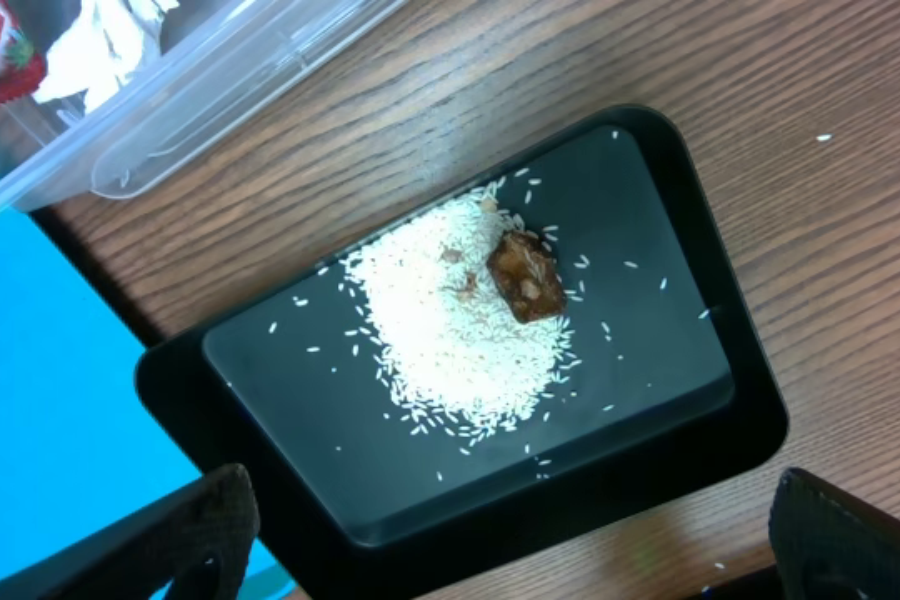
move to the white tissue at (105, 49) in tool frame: Left: 163 mm, up: 73 mm and forward: 163 mm.
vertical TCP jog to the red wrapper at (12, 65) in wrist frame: Up: 67 mm.
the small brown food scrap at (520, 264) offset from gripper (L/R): Right: 4 mm.
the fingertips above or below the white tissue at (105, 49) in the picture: Below.
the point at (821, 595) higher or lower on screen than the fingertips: Lower.
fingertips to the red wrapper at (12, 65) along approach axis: 161 mm.
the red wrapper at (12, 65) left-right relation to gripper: Left.
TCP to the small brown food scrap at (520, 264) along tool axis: 161 mm.
